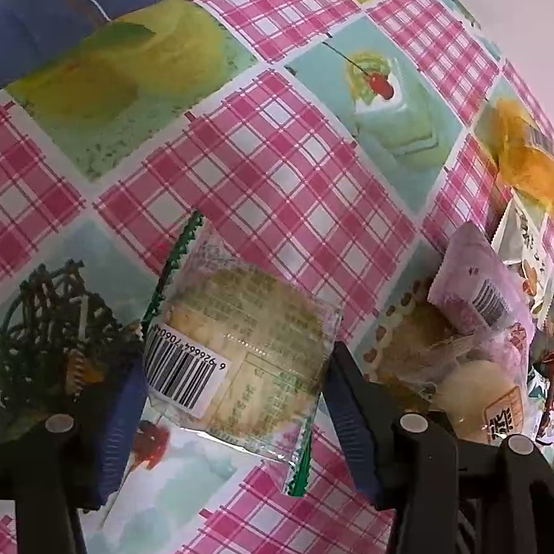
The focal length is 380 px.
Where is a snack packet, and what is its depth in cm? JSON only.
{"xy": [238, 346], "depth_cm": 10.4}
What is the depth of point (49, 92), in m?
0.15
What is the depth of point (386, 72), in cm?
23.0
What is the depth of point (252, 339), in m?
0.10
